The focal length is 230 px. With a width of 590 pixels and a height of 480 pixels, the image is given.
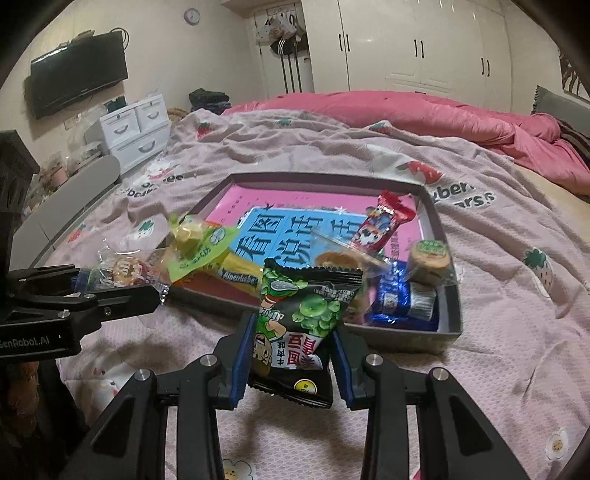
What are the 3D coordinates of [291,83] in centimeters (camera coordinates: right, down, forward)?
(-0.6, -247.2, 251.3)

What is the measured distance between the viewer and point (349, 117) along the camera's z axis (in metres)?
0.56

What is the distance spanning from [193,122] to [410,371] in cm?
82.9

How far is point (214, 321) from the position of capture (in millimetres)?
186

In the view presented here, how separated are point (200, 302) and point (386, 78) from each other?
2675 millimetres

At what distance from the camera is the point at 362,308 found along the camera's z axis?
0.15 meters

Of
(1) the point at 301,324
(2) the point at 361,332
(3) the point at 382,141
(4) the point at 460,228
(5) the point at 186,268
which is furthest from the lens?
(3) the point at 382,141

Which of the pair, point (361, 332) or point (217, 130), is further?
point (217, 130)

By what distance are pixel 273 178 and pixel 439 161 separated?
0.33 metres

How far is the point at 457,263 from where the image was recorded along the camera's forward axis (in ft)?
0.66

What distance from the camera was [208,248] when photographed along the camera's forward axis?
20.7 centimetres

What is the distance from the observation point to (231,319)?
185mm

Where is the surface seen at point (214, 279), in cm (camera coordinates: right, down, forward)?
(-7.3, 2.0, 20.1)

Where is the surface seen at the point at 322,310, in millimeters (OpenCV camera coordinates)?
(13, 24, 100)

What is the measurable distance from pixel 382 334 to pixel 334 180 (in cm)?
23.7

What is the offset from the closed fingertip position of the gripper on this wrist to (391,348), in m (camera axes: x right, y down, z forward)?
(0.073, 0.031, 0.019)

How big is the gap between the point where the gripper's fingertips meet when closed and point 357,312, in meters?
0.05

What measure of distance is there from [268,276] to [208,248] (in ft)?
0.39

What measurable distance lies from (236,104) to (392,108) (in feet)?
8.32

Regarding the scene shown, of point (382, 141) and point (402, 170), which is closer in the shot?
point (402, 170)

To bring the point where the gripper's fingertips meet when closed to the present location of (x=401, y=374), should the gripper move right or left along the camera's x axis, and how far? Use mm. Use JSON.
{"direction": "right", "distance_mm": 37}

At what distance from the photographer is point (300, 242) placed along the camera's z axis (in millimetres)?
249

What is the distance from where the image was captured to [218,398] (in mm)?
63

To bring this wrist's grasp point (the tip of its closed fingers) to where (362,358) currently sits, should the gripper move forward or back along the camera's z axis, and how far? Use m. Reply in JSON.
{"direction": "back", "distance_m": 0.049}

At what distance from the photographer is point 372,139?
0.44 metres

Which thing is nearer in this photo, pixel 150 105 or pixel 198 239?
pixel 198 239

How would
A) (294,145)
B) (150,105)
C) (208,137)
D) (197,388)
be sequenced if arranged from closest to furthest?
1. (197,388)
2. (294,145)
3. (208,137)
4. (150,105)
